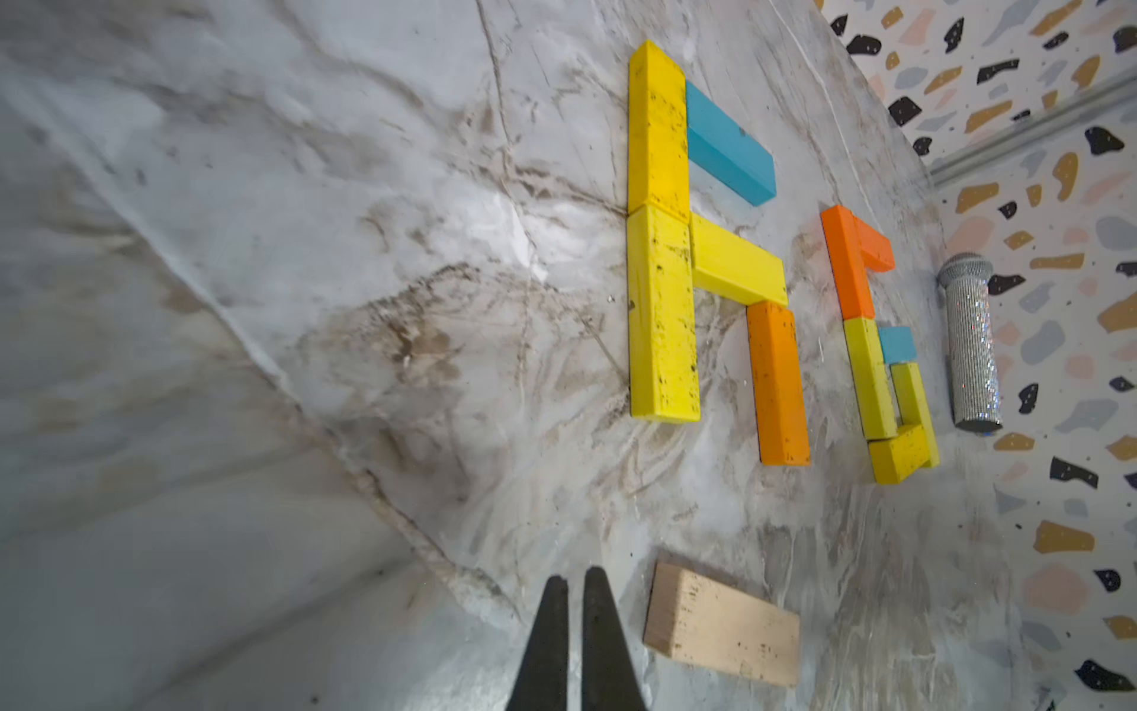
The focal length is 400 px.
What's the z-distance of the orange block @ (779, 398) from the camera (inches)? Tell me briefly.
Roughly 8.6 inches from the viewpoint.
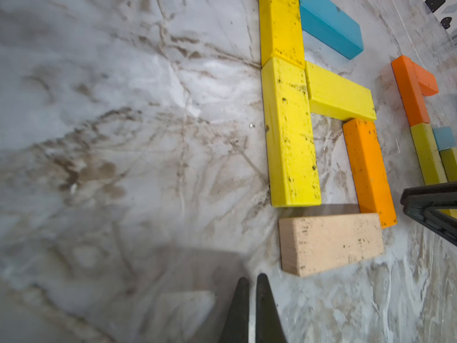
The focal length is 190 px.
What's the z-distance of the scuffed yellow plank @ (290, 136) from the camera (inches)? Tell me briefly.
Roughly 4.6 inches from the viewpoint.
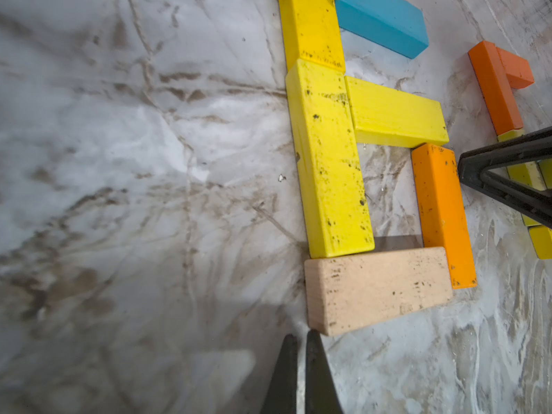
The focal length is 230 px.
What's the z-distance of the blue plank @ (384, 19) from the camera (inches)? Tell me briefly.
Roughly 6.1 inches from the viewpoint.
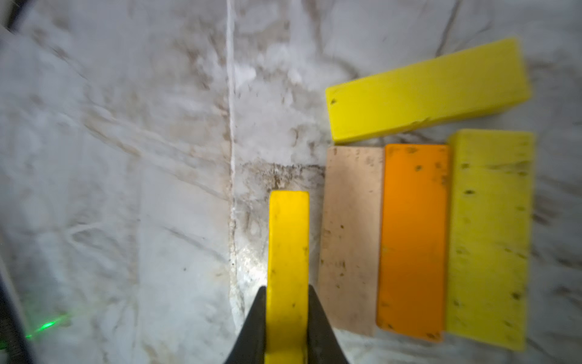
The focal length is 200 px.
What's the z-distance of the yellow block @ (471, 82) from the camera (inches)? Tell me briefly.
Roughly 4.0 inches from the viewpoint.
